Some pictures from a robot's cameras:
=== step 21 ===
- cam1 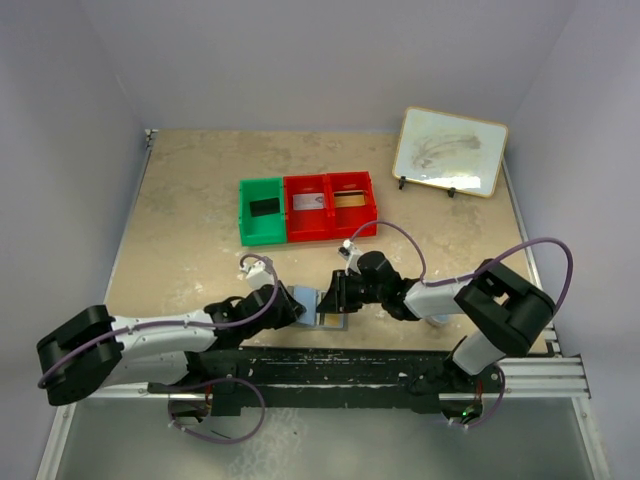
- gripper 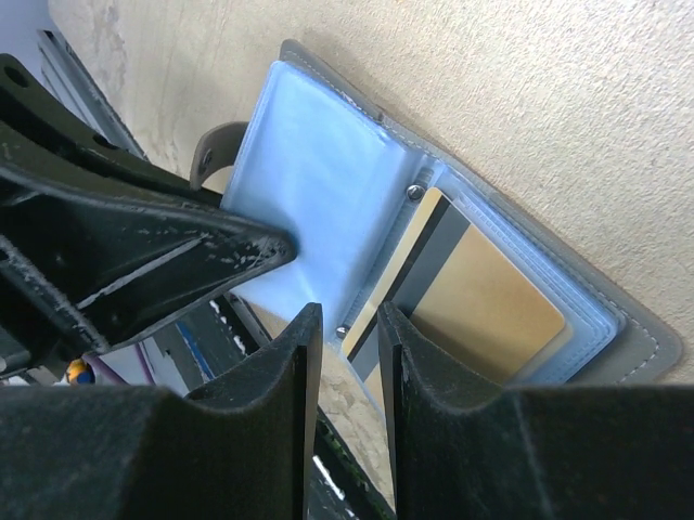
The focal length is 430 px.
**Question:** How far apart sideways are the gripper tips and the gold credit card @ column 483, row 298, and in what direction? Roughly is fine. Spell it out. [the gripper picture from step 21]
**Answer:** Four centimetres right

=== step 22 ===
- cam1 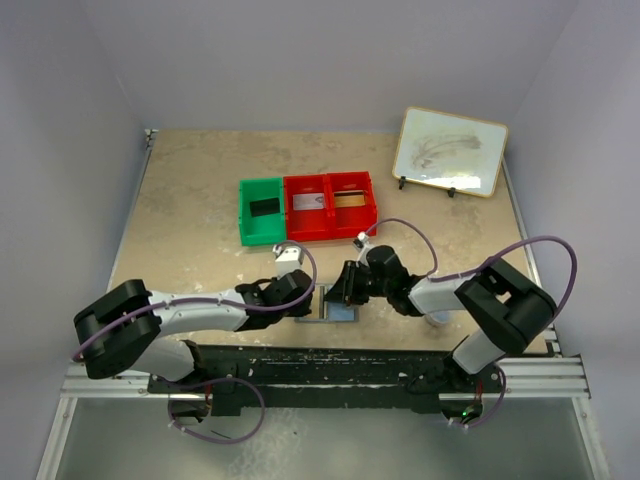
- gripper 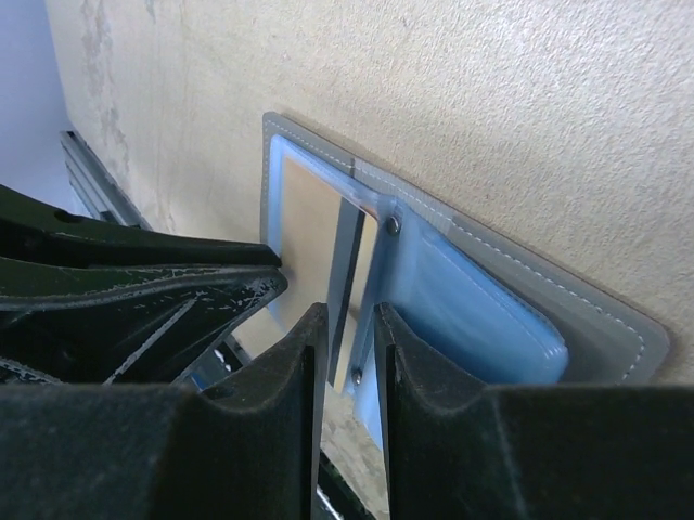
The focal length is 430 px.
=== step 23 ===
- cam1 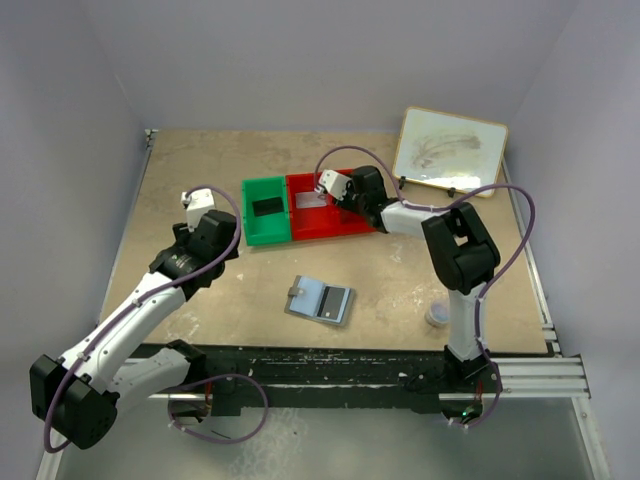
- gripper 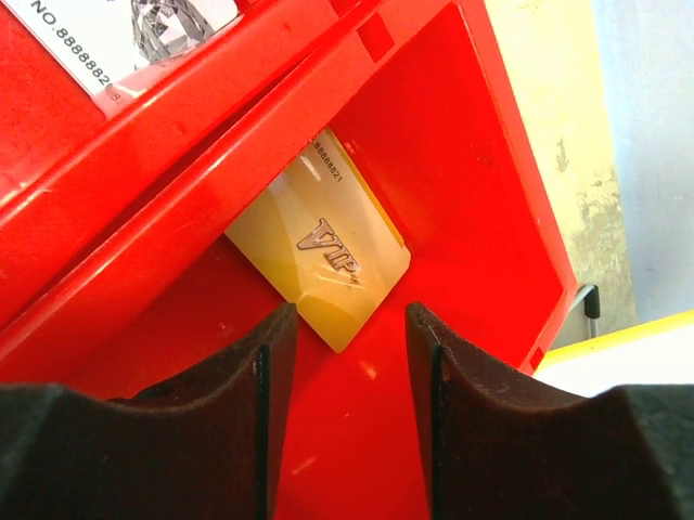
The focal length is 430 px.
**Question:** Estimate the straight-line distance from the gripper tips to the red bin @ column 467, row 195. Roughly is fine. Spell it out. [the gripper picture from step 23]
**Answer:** Six centimetres

